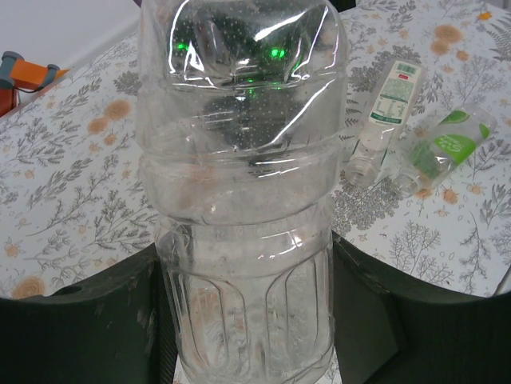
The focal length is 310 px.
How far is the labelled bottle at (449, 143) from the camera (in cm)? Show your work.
True span ≈ 15.6 cm
Edge pixels: (397, 193), (484, 111)
Span in the image = √((484 - 397)² + (193 - 111)²) = 120 px
Depth = focal length · true span / span in the image = 310 · 15.6 / 120 = 40.3 cm
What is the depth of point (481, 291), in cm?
37.2
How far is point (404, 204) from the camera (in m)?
0.42
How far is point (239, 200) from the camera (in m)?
0.10
